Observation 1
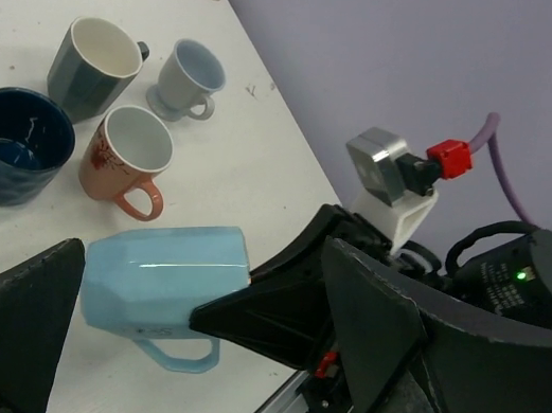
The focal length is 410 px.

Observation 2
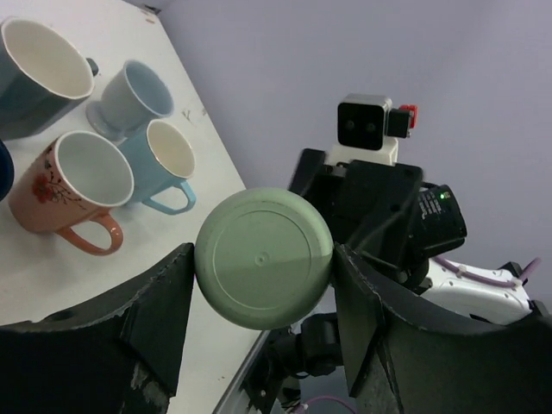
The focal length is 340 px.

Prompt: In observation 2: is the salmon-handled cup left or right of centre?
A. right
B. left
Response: B

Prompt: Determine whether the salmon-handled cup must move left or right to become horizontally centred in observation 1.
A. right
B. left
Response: A

